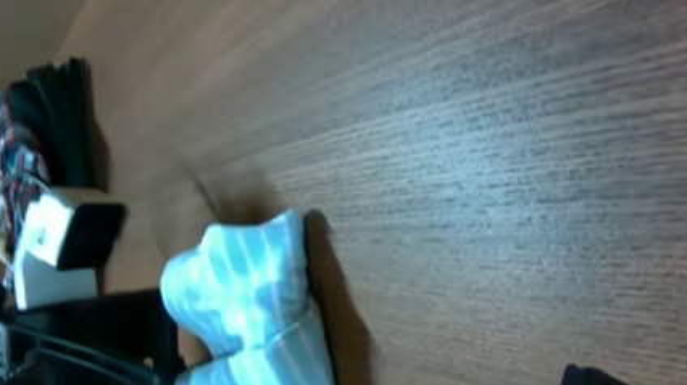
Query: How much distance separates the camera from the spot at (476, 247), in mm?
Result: Roughly 179 mm from the viewpoint.
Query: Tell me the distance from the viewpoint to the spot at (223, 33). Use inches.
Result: The depth is 12.4 in.
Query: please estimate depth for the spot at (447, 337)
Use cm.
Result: I'd say 19.2 cm.
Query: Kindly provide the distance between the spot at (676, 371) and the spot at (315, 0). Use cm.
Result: The distance is about 19.7 cm.
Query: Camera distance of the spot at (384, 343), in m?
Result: It's roughly 0.219 m from the lens.
